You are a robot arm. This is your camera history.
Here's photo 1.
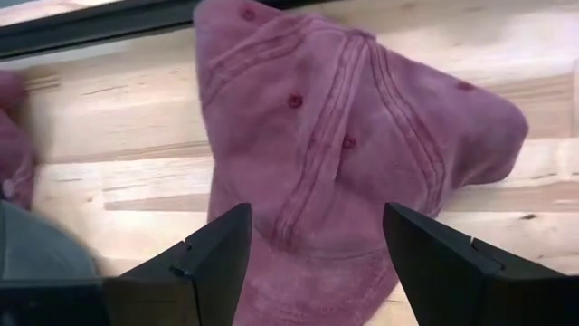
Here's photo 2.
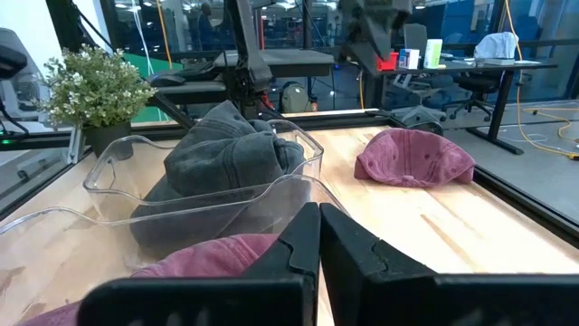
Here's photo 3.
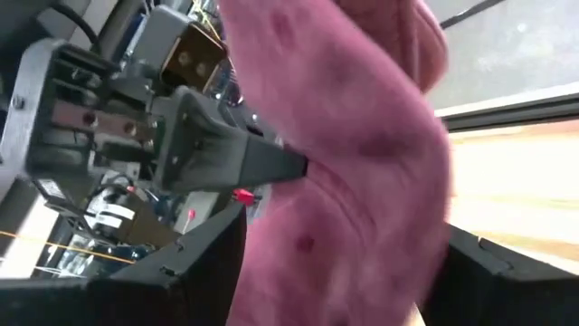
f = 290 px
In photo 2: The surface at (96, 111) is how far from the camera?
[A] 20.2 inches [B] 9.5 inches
[A] 20.2 inches
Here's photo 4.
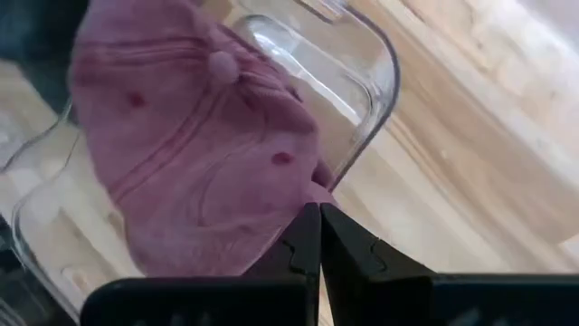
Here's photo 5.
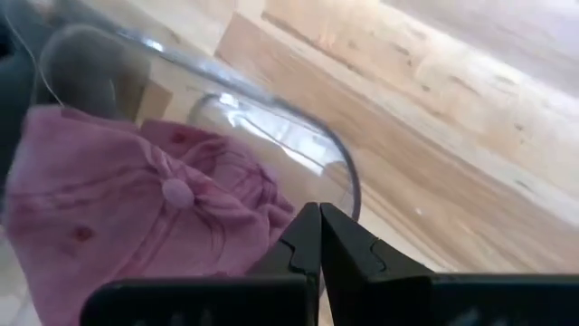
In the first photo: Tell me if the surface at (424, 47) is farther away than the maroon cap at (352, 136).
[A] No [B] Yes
[B] Yes
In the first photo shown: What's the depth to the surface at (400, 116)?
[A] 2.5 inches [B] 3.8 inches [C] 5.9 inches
[C] 5.9 inches
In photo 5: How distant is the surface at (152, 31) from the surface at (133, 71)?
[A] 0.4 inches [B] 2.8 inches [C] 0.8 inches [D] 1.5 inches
[D] 1.5 inches
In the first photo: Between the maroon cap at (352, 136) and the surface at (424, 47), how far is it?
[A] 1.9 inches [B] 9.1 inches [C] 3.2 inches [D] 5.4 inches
[C] 3.2 inches
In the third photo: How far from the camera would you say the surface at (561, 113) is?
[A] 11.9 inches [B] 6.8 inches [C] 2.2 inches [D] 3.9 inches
[A] 11.9 inches
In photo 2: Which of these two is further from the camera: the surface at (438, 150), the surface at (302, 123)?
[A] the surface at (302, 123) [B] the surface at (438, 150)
[A] the surface at (302, 123)
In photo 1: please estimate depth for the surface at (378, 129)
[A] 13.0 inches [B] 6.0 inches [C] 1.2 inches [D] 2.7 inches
[B] 6.0 inches
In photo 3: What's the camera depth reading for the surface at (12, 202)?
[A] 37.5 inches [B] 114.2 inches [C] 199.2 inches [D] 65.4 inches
[B] 114.2 inches
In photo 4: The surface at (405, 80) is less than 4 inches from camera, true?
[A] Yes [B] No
[B] No
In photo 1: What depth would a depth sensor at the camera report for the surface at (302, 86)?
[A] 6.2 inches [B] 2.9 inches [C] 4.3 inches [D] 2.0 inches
[A] 6.2 inches
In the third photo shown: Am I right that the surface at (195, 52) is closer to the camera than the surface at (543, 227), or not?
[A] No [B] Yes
[B] Yes
